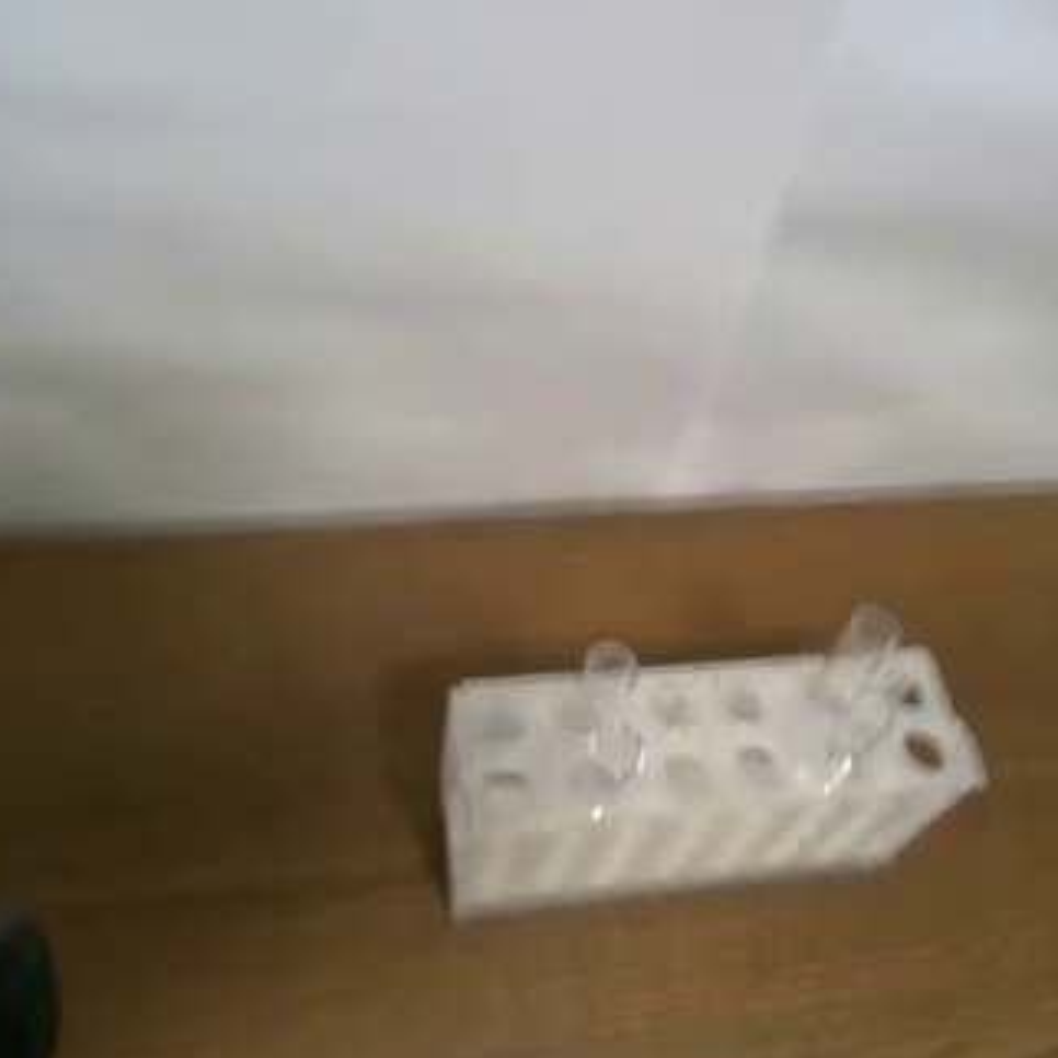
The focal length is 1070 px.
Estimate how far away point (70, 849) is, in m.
0.40
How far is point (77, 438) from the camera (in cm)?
43.4
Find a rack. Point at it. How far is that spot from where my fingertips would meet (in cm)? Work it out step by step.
Where the fingertips would meet: at (567, 978), depth ≈ 9.6 cm
Rack: at (708, 809), depth ≈ 36.5 cm
Ahead = object depth − fingertip depth = 36.5 − 9.6 = 26.9 cm
Right of the fingertips ≈ 4.9 cm
Down from the fingertips ≈ 4.1 cm
Total distance = √(ahead² + right² + down²) = √(26.9² + 4.9² + 4.1²) = 27.6 cm
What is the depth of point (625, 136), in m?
0.36
